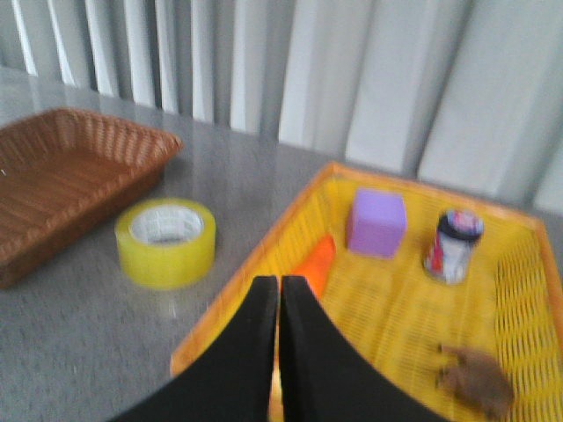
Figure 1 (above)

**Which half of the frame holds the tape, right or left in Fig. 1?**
left

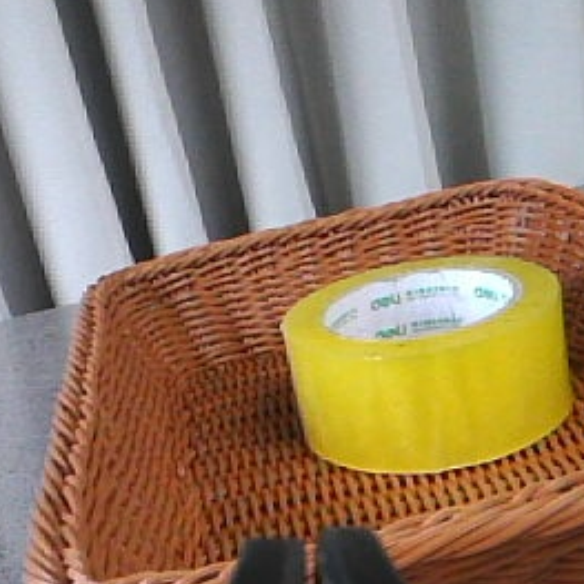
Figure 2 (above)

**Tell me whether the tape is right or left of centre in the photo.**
right

